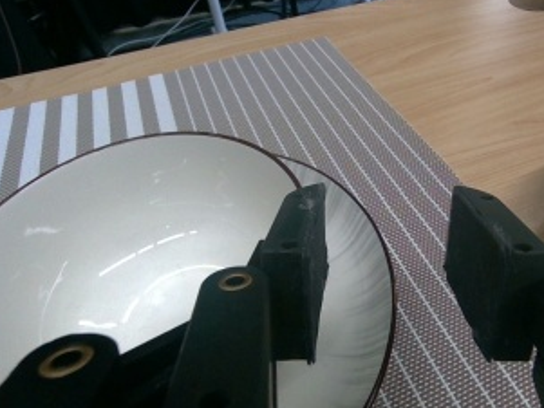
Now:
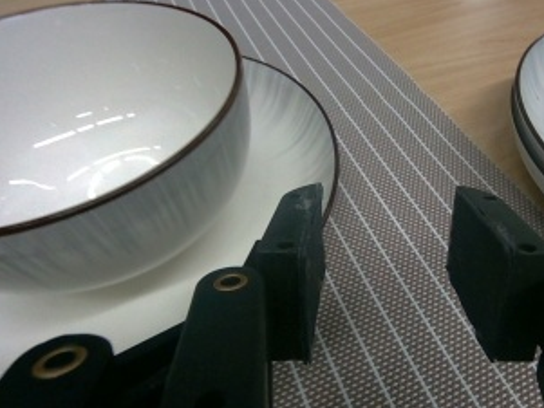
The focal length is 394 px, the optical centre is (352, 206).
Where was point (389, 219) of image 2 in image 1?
[440, 332]
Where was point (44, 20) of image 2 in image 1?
[114, 155]
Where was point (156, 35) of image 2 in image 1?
[217, 164]
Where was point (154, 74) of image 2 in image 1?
[213, 198]
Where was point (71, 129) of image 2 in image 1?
[133, 251]
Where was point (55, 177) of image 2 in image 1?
[118, 302]
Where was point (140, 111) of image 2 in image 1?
[197, 229]
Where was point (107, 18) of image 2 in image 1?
[171, 149]
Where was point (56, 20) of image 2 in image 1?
[125, 153]
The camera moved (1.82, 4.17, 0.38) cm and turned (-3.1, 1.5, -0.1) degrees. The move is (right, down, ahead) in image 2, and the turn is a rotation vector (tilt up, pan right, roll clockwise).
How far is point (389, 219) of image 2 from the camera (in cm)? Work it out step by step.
In image 1: (440, 332)
Lens distortion: small
With the camera's turn undone = (440, 332) rotated by (3.1, -1.5, 0.1) degrees = (428, 308)
Parallax in y = 308 - 219 = 89 px
Pixels from centre = 308 - 206 = 102 px
Depth = (focal length * move down - pixels from centre * move ahead) / parallax = (394 * 4.17 - 102 * 0.38) / 89 = (1642.98 - 38.76) / 89 = 1604.22 / 89 = 18.0 cm
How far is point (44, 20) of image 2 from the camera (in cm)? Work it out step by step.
In image 1: (114, 155)
Lens distortion: small
With the camera's turn undone = (114, 155) rotated by (3.1, -1.5, 0.1) degrees = (98, 132)
Parallax in y = 132 - 20 = 112 px
Pixels from centre = 132 - 206 = -74 px
Depth = (focal length * move down - pixels from centre * move ahead) / parallax = (394 * 4.17 - (-74) * 0.38) / 112 = (1642.98 - (-28.12)) / 112 = 1671.1 / 112 = 14.9 cm
